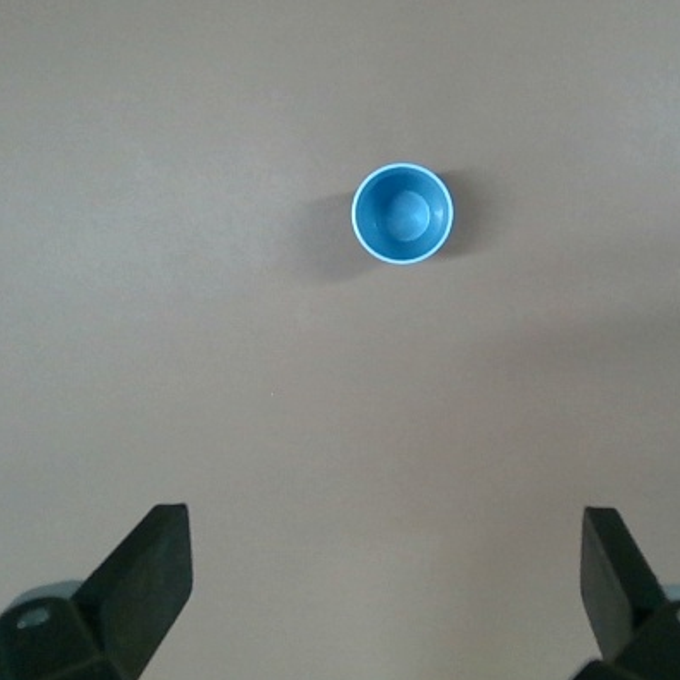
1. Report the distance the blue cup at (400, 213) lies ahead of the fingertips along the gripper's heading.
A) 57 in B) 17 in C) 31 in D) 9 in
B) 17 in
2. The blue cup at (400, 213): does the gripper go up or down in its camera picture to point straight at it?
A) down B) up
B) up
